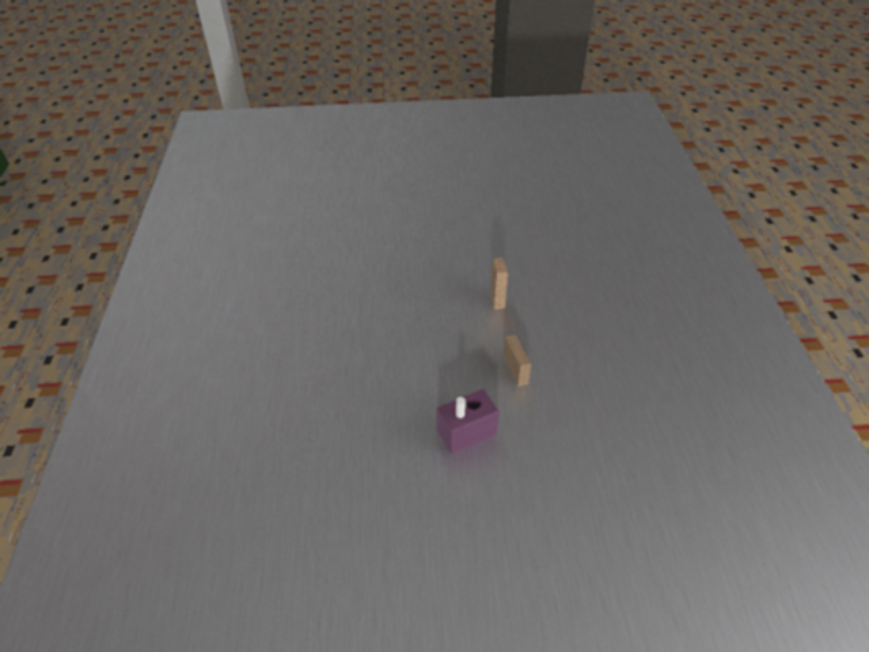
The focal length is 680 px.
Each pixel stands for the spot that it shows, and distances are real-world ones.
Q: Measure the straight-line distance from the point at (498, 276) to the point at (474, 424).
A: 24 centimeters
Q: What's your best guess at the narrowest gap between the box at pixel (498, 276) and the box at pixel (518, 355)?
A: 9 centimeters
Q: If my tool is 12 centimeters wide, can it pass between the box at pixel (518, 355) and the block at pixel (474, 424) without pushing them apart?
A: no
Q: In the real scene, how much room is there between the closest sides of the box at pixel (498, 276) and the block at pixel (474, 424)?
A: 19 centimeters
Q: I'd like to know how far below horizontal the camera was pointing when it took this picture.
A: 46°
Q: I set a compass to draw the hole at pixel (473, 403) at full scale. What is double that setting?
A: 2 centimeters
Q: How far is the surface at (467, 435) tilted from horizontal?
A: 90°
